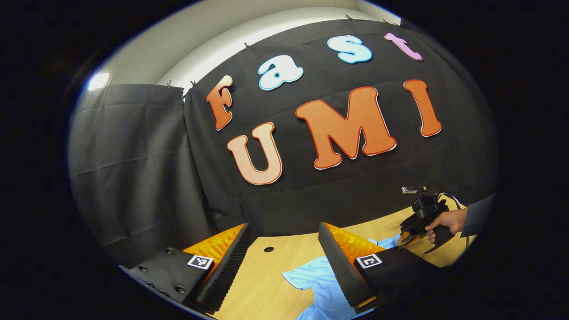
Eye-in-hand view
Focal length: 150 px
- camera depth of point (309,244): 58.3 cm
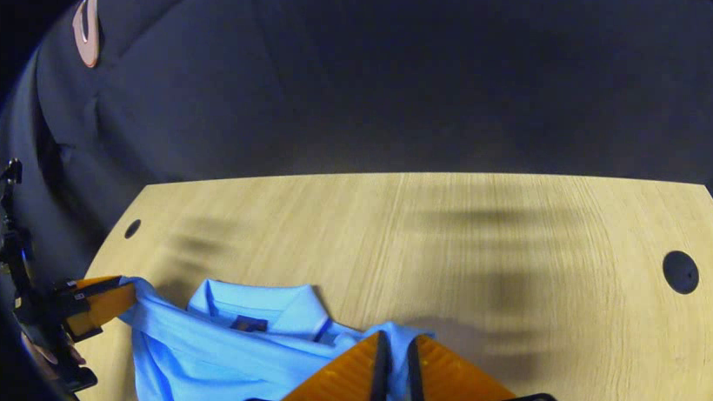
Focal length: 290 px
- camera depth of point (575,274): 16.3 cm
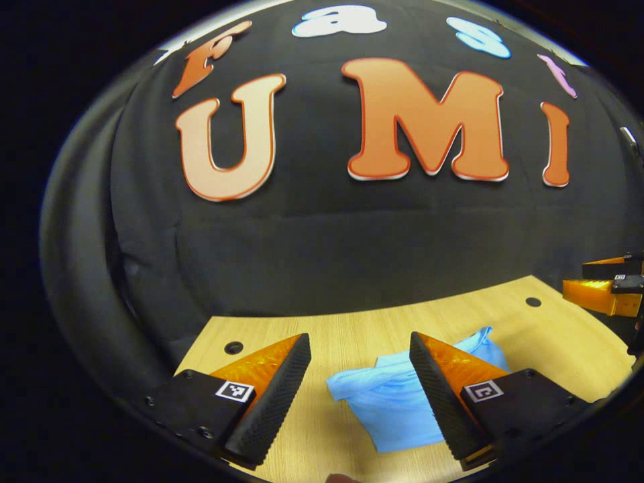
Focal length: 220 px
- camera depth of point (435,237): 42.1 cm
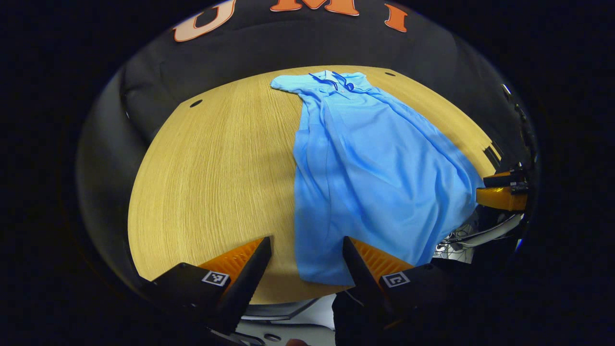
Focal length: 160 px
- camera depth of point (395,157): 19.7 cm
